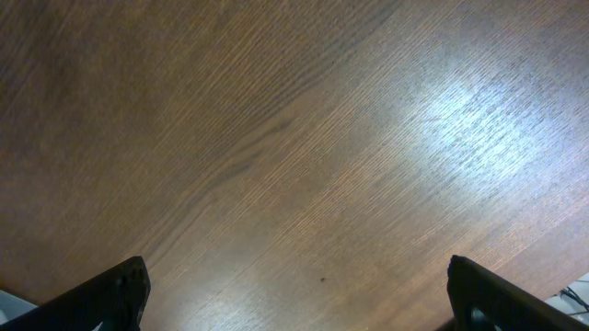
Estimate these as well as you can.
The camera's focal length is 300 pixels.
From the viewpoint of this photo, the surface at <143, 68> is 0.227 meters away.
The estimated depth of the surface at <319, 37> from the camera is 0.228 meters.
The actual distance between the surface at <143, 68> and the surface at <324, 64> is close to 0.140 meters.
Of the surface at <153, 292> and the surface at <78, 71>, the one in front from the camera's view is the surface at <78, 71>.
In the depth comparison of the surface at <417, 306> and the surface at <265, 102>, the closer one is the surface at <265, 102>.
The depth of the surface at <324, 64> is 0.236 meters.
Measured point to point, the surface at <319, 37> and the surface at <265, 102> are 0.066 meters apart.
